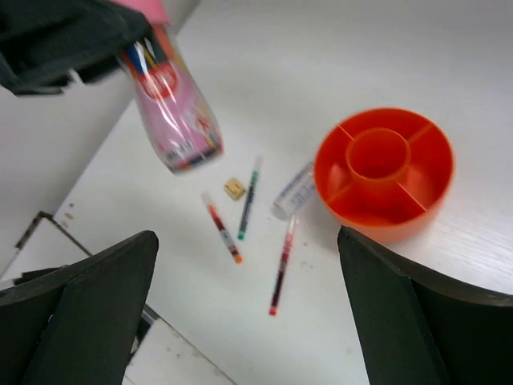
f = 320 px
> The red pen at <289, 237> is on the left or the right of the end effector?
Right.
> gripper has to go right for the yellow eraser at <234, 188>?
No.
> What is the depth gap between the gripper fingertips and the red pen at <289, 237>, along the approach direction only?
16.6 cm ahead.
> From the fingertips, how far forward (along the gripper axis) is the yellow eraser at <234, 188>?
Around 25.8 cm to go.
